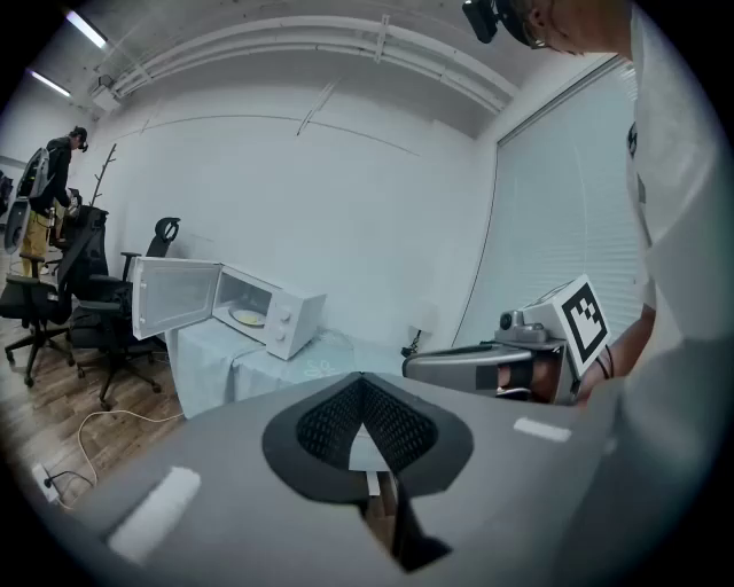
I'm checking: the plate @ (248, 317) further than 150 cm from the camera?
No.
I'm checking: the surface at (389, 352) further than 80 cm from the camera?
Yes.
I'm checking: the surface at (366, 296) further than 50 cm from the camera?
Yes.
